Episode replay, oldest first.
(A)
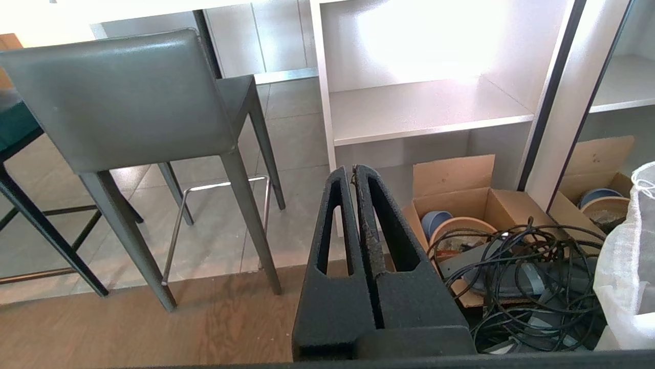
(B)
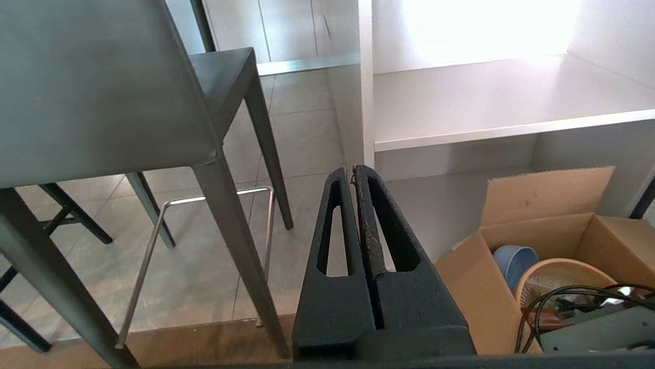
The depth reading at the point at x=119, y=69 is 36.8 centimetres.
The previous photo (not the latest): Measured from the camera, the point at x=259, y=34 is 233.4 centimetres away.
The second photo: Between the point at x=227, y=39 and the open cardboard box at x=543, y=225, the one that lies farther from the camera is the point at x=227, y=39.
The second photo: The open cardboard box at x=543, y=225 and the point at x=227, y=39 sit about 204.9 centimetres from each other.
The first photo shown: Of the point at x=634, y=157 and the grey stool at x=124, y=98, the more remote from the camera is the point at x=634, y=157.
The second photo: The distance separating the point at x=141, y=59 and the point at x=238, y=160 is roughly 110.7 centimetres.
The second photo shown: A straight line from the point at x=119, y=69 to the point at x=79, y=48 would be 4.1 centimetres long.
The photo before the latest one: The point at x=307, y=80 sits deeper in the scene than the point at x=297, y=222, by 114.7 centimetres.
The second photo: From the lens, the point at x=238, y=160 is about 145.6 centimetres away.
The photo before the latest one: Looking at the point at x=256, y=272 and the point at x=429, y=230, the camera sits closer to the point at x=429, y=230.
